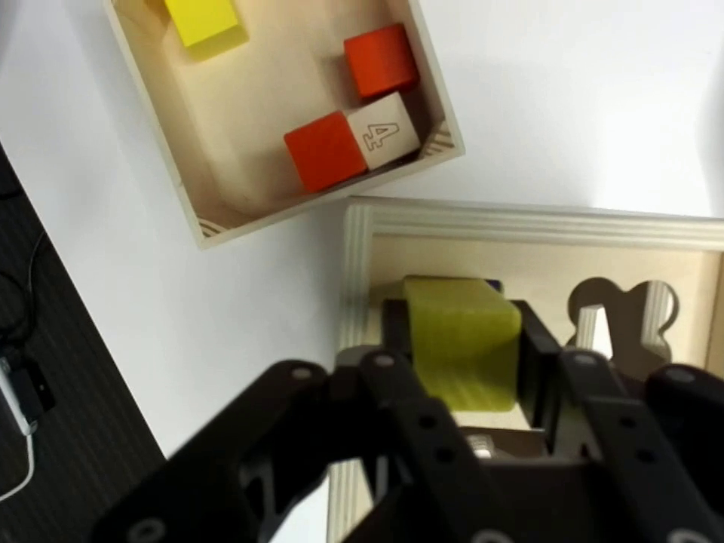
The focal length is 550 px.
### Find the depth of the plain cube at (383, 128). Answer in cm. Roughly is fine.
~27 centimeters

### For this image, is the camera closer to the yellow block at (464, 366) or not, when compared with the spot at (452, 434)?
No

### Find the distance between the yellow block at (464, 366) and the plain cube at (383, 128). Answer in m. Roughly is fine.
~0.15 meters

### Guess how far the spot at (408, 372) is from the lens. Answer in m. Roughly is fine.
~0.12 meters

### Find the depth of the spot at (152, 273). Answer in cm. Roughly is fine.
~32 centimeters

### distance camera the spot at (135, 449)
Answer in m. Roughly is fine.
~1.16 meters

